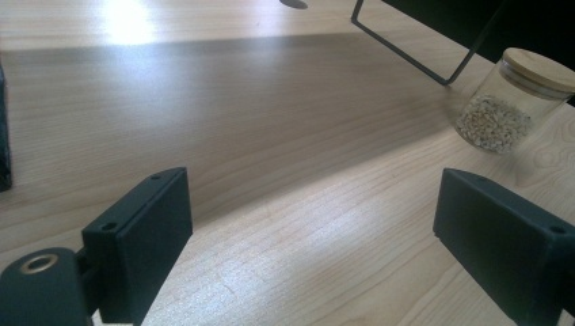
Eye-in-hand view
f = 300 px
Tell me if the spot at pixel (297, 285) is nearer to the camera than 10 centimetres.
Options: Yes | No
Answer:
No
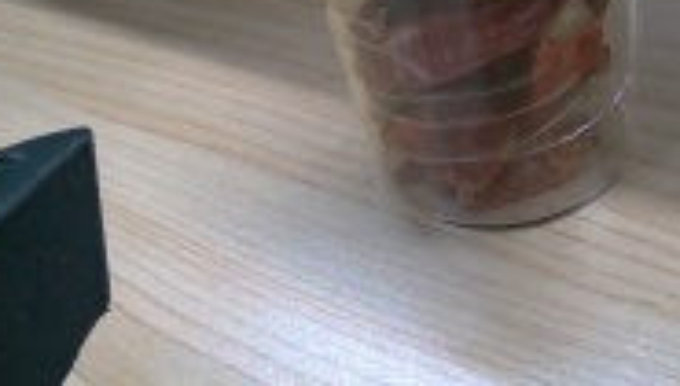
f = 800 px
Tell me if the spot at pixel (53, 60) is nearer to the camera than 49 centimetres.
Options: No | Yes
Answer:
Yes
